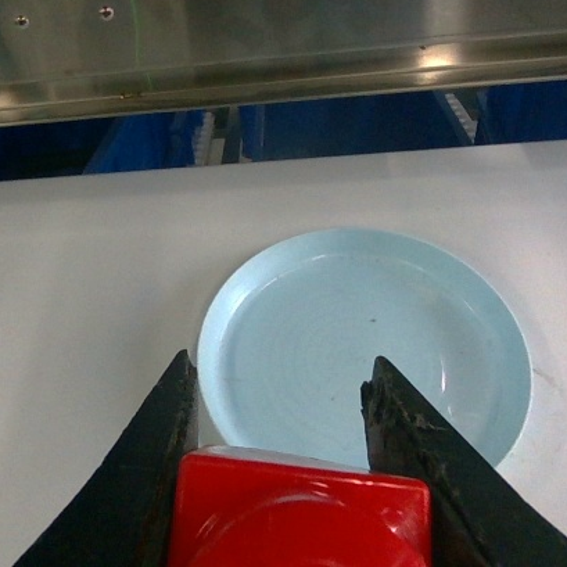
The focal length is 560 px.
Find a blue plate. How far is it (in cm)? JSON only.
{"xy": [365, 345], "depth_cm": 33.5}
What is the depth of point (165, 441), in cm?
7.2
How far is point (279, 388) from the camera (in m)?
0.322
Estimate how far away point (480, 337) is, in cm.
32.6
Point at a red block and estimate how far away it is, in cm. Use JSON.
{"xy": [301, 512], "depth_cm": 6.5}
